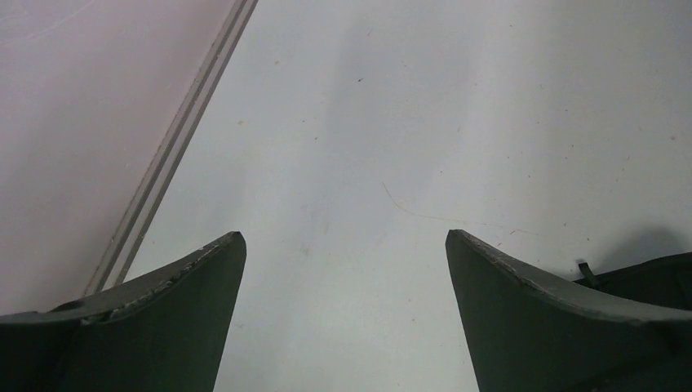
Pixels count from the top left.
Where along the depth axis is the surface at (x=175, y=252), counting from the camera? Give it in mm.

The camera is 358 mm from the surface at (x=175, y=252).

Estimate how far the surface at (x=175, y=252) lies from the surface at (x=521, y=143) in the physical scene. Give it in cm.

~38.7 cm

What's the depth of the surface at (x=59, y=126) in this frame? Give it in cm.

32.0 cm, roughly.

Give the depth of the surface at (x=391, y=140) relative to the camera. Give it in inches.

15.5 in from the camera.

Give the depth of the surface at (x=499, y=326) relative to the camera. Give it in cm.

About 9.9 cm from the camera.

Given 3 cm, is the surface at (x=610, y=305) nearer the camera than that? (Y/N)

N

